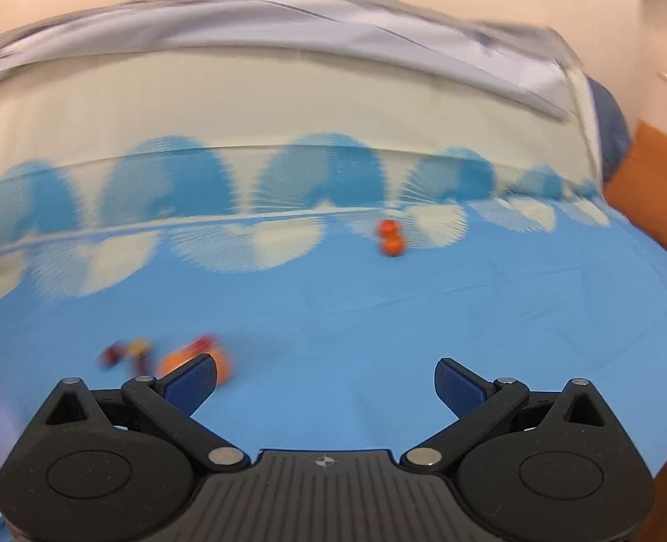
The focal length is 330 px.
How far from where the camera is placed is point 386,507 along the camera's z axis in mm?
43

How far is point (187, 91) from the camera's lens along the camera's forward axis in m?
0.486

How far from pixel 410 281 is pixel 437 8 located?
0.693 meters

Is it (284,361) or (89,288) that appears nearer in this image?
(284,361)

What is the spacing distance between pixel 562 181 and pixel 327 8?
784 millimetres

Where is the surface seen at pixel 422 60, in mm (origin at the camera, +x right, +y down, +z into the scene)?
(181, -426, 566)

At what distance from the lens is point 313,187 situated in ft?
2.066

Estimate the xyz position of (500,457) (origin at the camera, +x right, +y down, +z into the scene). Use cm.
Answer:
(3.3, 3.6, 5.2)

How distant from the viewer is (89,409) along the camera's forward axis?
0.062 meters

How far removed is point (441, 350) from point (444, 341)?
17 millimetres

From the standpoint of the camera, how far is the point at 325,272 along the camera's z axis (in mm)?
499

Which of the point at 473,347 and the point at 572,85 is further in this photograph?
the point at 572,85

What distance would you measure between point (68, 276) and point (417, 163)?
2.331ft

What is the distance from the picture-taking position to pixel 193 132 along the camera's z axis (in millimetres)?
519

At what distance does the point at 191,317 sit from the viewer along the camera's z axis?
1.345 ft

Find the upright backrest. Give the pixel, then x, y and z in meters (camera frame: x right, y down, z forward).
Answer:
(284,113), at (-0.087, -0.285, 0.556)

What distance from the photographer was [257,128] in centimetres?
55.3

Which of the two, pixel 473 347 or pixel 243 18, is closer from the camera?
pixel 473 347
